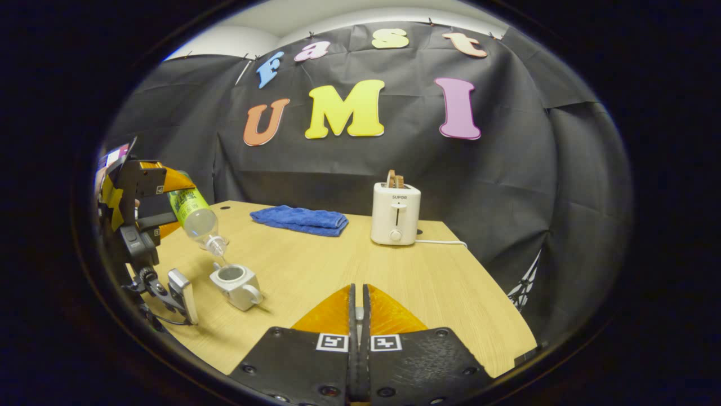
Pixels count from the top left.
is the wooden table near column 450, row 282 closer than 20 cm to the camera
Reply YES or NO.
NO.

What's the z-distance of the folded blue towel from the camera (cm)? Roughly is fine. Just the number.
59

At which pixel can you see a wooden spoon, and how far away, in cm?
Not visible.

